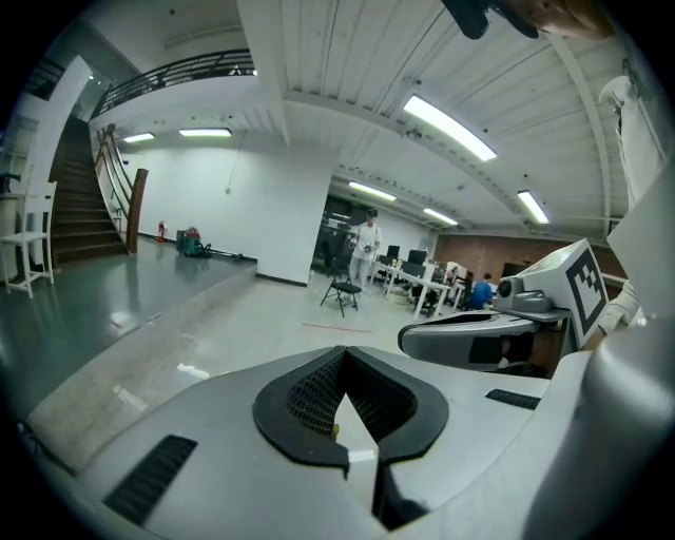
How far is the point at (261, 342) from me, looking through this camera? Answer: 49.8 in, roughly.
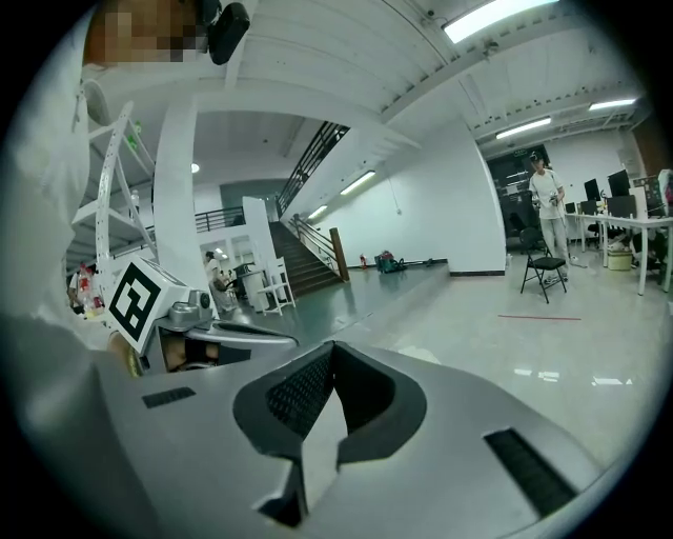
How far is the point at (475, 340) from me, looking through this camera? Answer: 40.1 in, roughly.
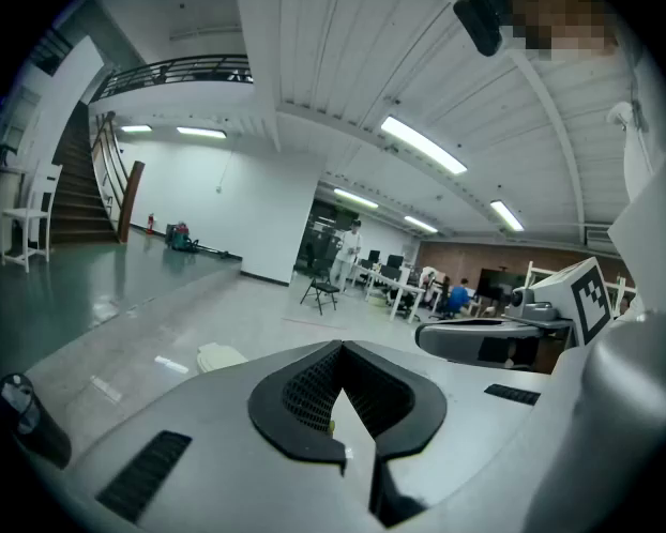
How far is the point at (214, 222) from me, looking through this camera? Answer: 108.5 in, roughly.
